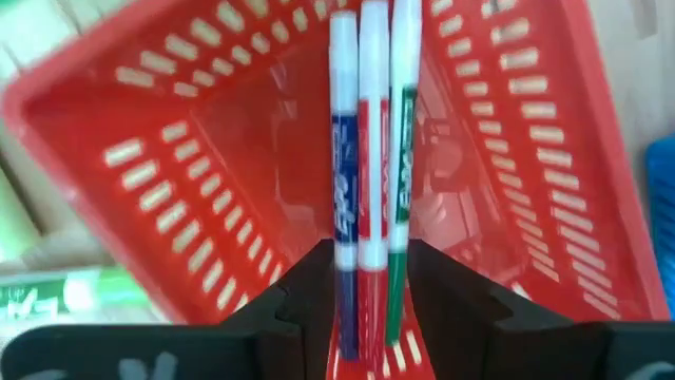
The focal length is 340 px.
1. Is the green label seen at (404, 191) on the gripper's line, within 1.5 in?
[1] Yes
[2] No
1
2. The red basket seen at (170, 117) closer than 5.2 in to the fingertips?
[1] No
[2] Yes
2
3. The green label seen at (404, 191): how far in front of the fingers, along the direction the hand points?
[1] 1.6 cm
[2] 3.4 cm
1
